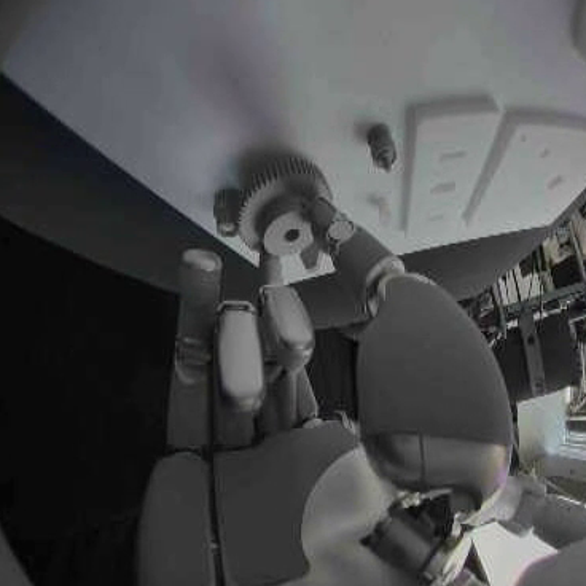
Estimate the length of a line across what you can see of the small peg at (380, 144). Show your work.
Actual size ~ 2.3 cm
Edge pixels: (374, 125), (390, 170)
Size in the image = sqrt((390 - 374)**2 + (170 - 125)**2) = 48 px
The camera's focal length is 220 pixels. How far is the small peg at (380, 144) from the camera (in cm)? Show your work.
Depth = focal length * actual size / size in the image = 220 * 2.3 / 48 = 10.5 cm
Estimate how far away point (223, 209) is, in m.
0.12
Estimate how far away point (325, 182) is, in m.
0.13
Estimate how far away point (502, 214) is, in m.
0.17
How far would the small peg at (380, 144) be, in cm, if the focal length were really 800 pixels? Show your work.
Depth = focal length * actual size / size in the image = 800 * 2.3 / 48 = 38.3 cm
